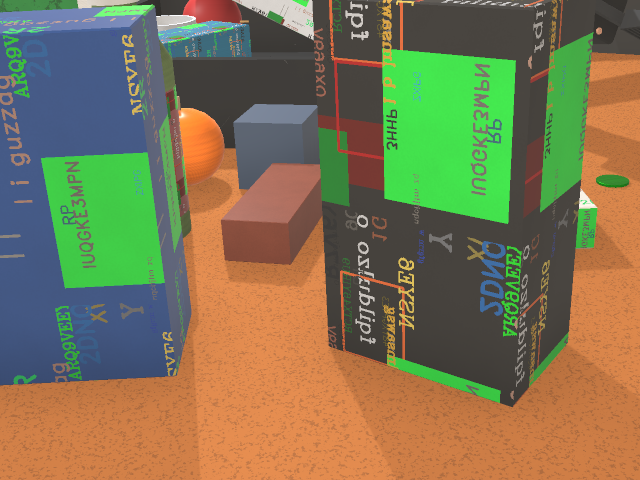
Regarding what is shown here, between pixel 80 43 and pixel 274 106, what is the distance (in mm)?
315

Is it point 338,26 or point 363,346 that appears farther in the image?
point 363,346

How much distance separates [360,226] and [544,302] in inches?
3.38

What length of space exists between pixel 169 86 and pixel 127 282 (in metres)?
0.18

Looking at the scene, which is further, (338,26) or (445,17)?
(338,26)

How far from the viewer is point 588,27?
34.2 centimetres

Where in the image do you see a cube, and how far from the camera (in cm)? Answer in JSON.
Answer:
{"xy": [275, 139], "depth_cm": 60.4}

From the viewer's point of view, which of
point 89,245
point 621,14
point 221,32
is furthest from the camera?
point 221,32

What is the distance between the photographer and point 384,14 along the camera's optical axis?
0.33 metres

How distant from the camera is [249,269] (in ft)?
1.64

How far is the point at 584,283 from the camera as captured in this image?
46.4 centimetres

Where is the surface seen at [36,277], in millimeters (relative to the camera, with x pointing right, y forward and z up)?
(-125, 374, -16)

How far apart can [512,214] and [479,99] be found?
0.151ft

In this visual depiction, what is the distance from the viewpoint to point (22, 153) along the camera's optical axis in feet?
1.15

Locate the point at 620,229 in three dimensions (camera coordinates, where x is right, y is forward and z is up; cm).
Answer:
(18.7, 52.8, 0.7)

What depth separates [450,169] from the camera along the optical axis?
338mm

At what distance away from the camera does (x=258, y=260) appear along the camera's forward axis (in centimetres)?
50.7

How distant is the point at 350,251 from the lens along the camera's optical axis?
15.12 inches
